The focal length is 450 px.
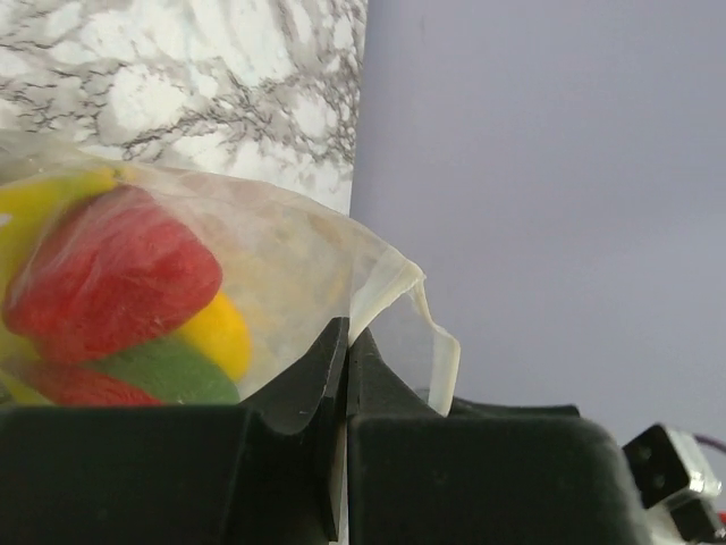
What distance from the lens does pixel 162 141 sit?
1.088 feet

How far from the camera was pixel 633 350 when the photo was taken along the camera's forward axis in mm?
641

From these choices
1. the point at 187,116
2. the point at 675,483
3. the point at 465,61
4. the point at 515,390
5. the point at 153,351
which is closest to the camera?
the point at 153,351

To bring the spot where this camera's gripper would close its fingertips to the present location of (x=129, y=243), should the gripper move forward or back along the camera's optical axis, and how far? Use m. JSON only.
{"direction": "forward", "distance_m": 0.069}

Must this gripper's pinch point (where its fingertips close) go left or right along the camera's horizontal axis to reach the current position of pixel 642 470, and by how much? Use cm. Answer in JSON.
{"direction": "right", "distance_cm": 17.7}

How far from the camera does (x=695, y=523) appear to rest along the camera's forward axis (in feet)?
0.82

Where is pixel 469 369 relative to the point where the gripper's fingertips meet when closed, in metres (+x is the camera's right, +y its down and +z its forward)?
(0.178, 0.134, 0.592)

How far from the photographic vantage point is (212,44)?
1.172ft

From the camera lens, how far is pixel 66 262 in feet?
0.68

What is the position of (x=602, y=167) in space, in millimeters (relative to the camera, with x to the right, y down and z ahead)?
(317, -148, 590)

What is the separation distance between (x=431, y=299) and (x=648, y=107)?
0.39 meters

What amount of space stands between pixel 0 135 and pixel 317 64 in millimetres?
357

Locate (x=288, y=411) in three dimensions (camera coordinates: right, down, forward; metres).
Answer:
(-0.013, 0.022, 0.074)

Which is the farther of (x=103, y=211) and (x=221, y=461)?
(x=103, y=211)

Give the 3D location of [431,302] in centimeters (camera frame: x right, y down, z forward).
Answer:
(10.8, 4.0, 73.0)

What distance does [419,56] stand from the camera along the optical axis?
0.63m

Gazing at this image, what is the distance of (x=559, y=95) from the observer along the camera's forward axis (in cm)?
58.3

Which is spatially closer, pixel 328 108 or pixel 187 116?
pixel 187 116

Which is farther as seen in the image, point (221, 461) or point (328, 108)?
point (328, 108)

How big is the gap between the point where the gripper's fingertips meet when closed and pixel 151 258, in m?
0.12

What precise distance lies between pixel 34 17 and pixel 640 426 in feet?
2.70

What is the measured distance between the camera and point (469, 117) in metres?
0.63

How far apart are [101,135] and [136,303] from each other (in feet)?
0.47

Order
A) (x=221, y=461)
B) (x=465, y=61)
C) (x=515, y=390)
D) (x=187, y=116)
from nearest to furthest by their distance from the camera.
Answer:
1. (x=221, y=461)
2. (x=187, y=116)
3. (x=465, y=61)
4. (x=515, y=390)

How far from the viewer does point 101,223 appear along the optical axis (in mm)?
222

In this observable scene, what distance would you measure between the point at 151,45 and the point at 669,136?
58.6 cm

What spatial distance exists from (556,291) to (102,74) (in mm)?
607
